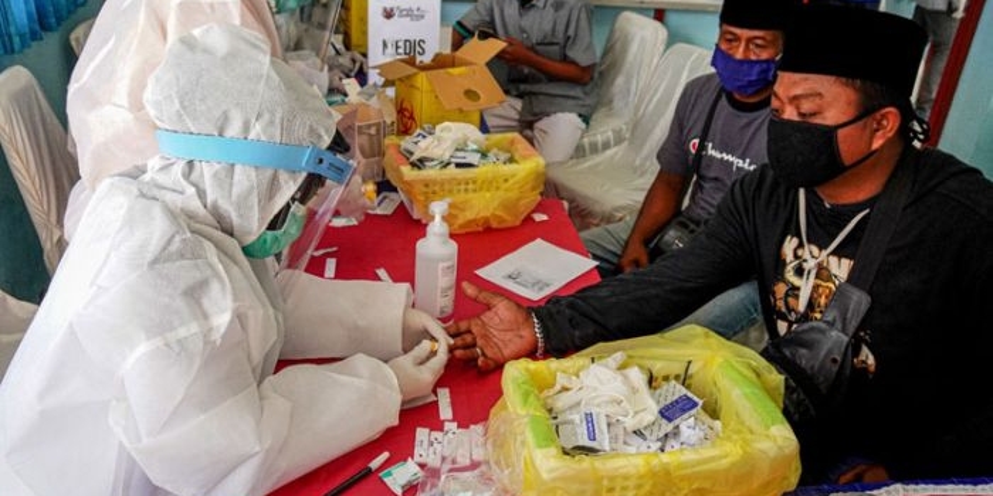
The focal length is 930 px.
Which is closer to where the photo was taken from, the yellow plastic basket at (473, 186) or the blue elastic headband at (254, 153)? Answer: the blue elastic headband
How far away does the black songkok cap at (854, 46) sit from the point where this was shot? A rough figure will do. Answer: 4 ft
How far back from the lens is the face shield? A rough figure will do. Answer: 4 ft
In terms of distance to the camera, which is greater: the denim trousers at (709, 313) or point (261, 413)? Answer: the denim trousers at (709, 313)
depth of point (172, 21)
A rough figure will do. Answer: 5 ft
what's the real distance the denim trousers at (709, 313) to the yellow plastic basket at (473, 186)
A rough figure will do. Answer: 2 ft
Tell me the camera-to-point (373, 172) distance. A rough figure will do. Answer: 6 ft
